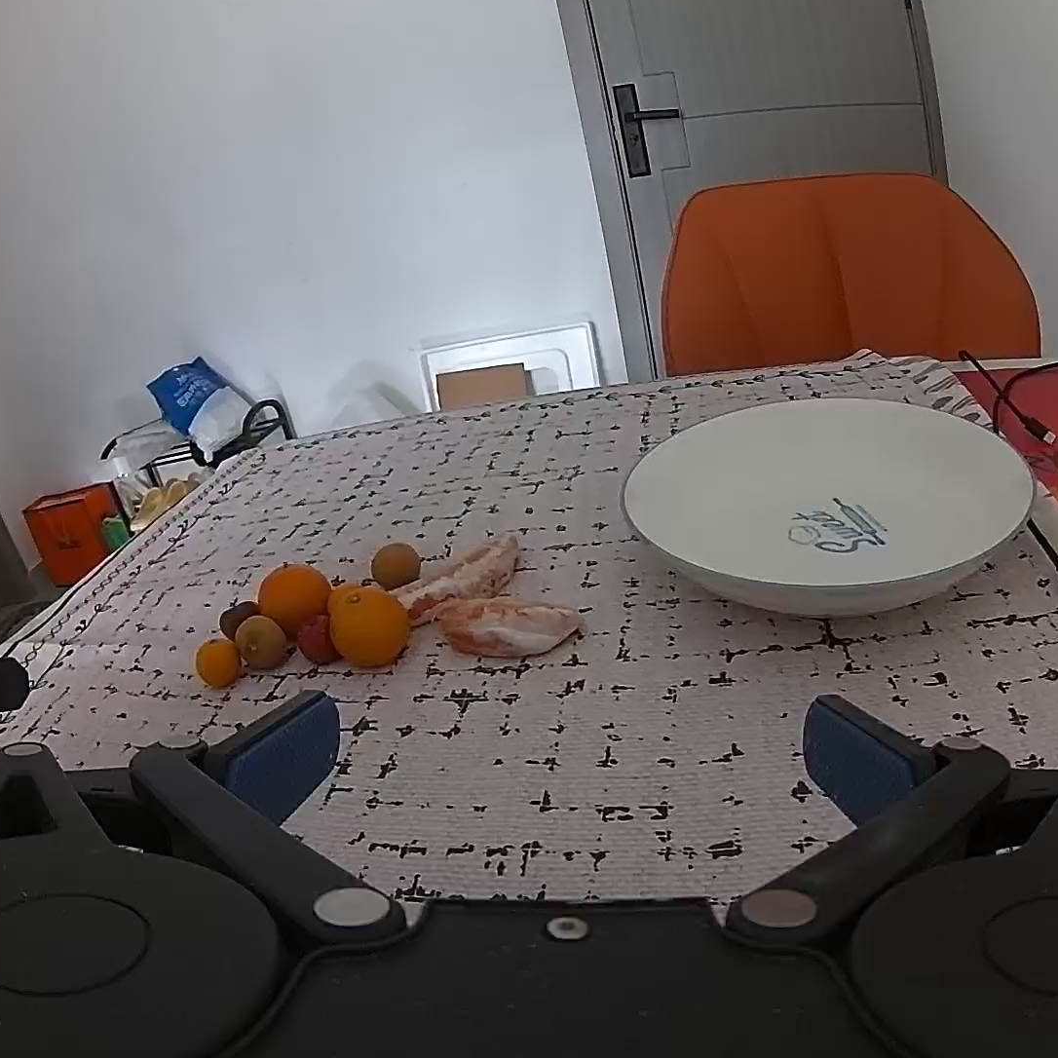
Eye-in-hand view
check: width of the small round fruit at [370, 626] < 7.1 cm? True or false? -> true
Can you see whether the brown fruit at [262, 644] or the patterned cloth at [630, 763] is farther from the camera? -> the brown fruit
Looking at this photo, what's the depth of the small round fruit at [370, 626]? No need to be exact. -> 32 cm
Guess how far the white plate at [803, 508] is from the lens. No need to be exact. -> 38 cm
